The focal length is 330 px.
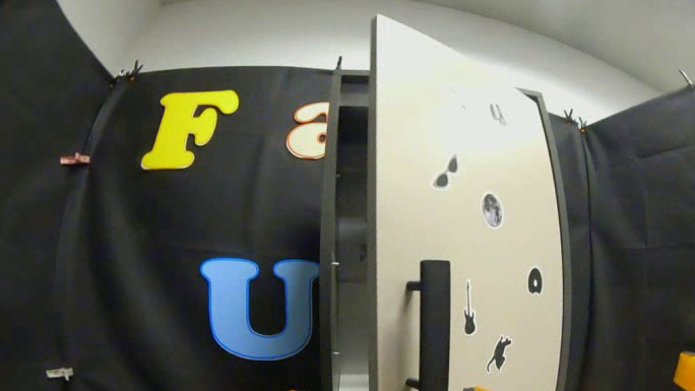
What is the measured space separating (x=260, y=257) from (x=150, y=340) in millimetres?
442

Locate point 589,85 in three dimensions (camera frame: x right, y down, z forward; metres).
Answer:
(1.652, -0.979, 1.723)

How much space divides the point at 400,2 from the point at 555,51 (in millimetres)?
1152

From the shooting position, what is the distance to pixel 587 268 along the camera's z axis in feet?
3.265

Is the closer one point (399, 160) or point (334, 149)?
point (399, 160)

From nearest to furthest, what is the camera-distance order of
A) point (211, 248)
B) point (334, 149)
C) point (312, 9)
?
point (334, 149), point (211, 248), point (312, 9)

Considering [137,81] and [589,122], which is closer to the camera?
[137,81]

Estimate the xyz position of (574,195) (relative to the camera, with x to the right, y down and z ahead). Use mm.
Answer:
(907, -35, 1085)

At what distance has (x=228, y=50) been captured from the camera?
1.254m

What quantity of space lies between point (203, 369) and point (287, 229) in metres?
0.523

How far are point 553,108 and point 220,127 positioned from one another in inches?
55.38

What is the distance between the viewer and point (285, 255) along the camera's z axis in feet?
2.892

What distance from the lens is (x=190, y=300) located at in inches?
31.05

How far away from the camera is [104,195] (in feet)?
2.686

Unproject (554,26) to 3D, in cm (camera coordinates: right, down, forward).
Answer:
(143.5, -151.0, 174.8)

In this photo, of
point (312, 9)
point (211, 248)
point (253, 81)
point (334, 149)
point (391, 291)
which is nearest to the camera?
point (391, 291)

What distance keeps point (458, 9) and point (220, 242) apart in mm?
2124

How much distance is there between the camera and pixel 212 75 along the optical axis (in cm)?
104.4

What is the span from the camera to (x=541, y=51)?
1751mm

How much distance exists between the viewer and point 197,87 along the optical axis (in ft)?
3.330

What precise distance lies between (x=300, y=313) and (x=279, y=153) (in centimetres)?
53.7

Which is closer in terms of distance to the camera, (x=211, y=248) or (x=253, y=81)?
(x=211, y=248)

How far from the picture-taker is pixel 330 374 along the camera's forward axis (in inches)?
14.78
